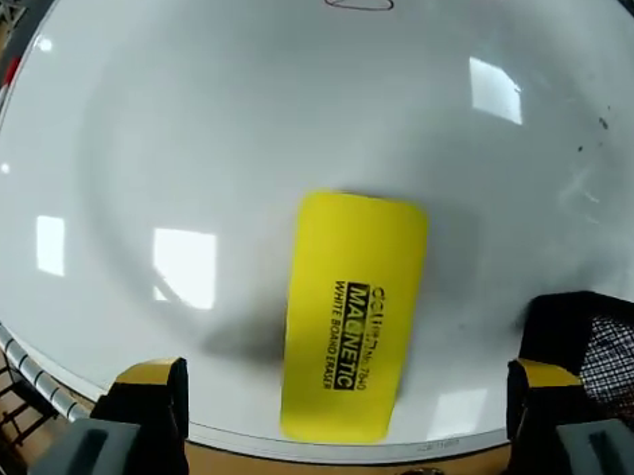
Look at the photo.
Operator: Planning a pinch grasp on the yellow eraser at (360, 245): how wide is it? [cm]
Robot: 4.8 cm
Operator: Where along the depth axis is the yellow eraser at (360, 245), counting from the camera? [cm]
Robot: About 10.2 cm from the camera.
